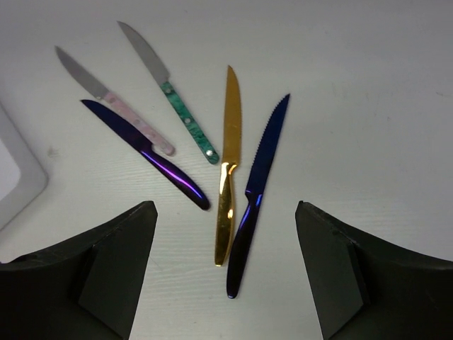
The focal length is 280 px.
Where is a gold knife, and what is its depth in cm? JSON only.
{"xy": [233, 113], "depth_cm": 30.4}
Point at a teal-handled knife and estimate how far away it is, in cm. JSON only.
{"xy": [153, 63], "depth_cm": 33.7}
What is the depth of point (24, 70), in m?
0.376
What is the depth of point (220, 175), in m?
0.296
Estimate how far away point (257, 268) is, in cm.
27.0
